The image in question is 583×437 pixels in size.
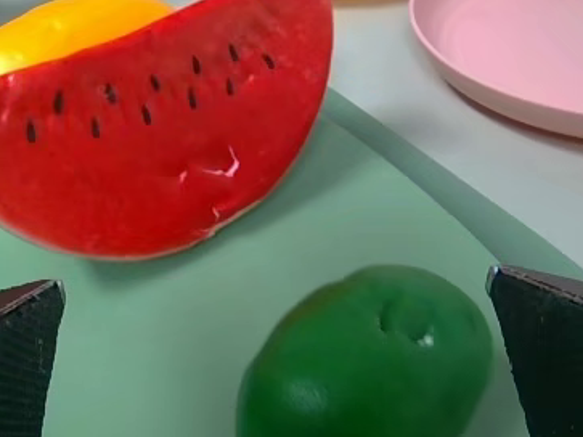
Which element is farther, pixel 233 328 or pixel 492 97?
pixel 492 97

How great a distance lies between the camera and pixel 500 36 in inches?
13.02

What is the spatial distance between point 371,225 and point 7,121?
13.4 centimetres

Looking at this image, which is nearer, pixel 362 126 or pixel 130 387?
pixel 130 387

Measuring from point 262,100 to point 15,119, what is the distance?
0.289 feet

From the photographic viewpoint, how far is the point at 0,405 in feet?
0.227

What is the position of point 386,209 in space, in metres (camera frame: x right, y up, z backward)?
(0.036, 0.003, -0.249)

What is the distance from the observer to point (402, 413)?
14.0 centimetres

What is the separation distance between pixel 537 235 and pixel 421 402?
11.5 cm

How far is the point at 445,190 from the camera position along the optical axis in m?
0.257

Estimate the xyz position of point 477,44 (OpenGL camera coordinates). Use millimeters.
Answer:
(90, 85, -326)

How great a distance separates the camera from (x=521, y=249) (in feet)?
0.755

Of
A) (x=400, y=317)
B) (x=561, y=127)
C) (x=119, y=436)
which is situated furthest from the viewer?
(x=561, y=127)

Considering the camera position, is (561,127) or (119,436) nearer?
(119,436)

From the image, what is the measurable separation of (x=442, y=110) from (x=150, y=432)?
0.634ft

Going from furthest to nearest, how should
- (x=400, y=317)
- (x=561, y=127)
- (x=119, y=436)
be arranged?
(x=561, y=127) → (x=119, y=436) → (x=400, y=317)

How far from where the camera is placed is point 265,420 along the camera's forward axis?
141 mm

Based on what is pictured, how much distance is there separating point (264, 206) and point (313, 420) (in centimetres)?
13.1

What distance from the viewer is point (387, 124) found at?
293 millimetres

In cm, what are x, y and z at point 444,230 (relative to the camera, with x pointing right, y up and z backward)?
(5.5, -0.5, -23.8)

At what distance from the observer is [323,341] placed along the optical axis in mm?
146

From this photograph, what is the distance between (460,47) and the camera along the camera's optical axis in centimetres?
32.5

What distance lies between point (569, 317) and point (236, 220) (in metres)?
0.180
